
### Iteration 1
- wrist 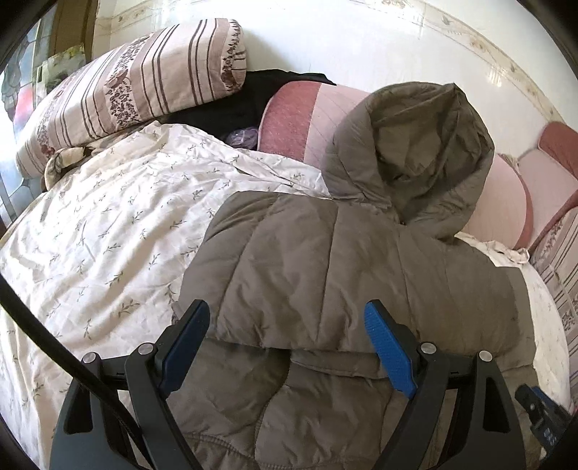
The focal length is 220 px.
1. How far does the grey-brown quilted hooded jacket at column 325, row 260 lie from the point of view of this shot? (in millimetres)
179 mm.
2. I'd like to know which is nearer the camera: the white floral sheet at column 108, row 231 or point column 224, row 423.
Point column 224, row 423.

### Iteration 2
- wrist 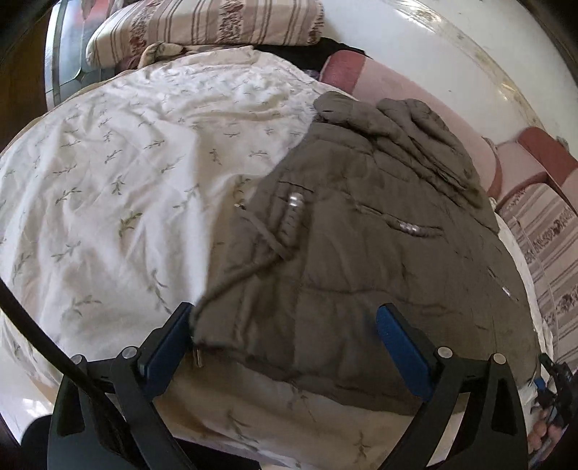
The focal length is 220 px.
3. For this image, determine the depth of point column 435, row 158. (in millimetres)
311 mm.
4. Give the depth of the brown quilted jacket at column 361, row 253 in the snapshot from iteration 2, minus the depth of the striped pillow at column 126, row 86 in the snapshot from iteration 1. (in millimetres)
-136 mm.
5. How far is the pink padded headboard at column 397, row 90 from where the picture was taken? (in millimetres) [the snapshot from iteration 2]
499 mm.
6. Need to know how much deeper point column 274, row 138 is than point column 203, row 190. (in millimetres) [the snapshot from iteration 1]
65 mm.
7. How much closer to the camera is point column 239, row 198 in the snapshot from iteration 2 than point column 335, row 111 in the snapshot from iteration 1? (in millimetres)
191 mm.
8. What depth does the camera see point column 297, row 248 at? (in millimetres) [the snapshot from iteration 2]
136 mm.
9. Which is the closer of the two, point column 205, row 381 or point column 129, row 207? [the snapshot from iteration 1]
Point column 205, row 381.
